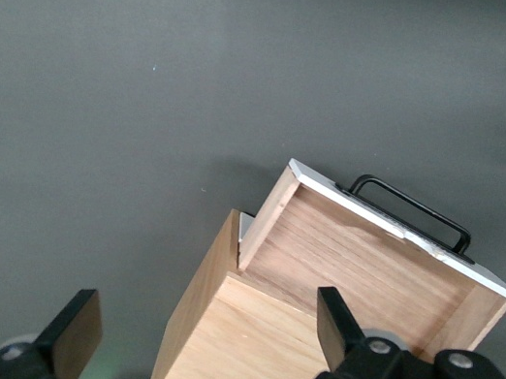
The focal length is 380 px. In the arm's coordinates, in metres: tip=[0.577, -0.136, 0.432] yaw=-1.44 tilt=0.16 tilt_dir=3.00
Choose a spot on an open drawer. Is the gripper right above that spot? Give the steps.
Open drawer: at (357, 259)
Where the gripper would land: (239, 142)
Error right in the image ~ 0.158 m
Error up in the image ~ -0.138 m
Image right, in the arm's axes = (cos(yaw), sin(yaw)) = (cos(-1.44), sin(-1.44)) = (0.130, -0.991)
Image up, in the arm's axes = (-sin(yaw), cos(yaw)) = (0.991, 0.130)
Move = error right * image right + error up * image up = 0.158 * (0.130, -0.991) + (-0.138) * (0.991, 0.130) = (-0.116, -0.175) m
Goal = tip + move = (0.577, -0.136) + (-0.116, -0.175) = (0.461, -0.311) m
Length of the move = sqrt((-0.116)**2 + (-0.175)**2) = 0.210 m
Lined up (within 0.02 m)? 0.210 >= 0.02, so no
